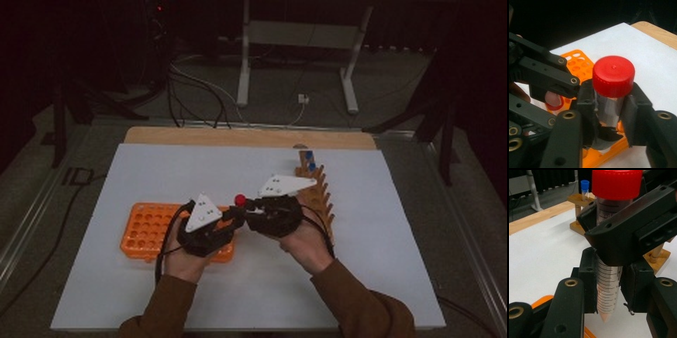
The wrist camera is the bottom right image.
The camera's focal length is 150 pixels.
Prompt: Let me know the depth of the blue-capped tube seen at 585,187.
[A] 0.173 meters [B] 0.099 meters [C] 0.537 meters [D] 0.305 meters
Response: [D] 0.305 meters

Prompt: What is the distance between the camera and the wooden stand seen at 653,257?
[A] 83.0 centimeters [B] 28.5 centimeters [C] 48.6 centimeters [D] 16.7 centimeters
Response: [B] 28.5 centimeters

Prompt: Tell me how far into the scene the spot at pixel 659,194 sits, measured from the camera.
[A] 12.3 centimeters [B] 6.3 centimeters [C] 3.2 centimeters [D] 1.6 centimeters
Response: [B] 6.3 centimeters

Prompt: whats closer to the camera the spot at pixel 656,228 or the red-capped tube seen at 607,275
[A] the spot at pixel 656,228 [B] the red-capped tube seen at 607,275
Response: [A] the spot at pixel 656,228

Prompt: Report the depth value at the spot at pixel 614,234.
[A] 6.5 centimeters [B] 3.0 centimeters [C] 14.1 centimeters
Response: [A] 6.5 centimeters

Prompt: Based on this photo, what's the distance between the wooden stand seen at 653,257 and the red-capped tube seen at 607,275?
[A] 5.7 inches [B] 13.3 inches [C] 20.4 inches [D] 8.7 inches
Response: [D] 8.7 inches

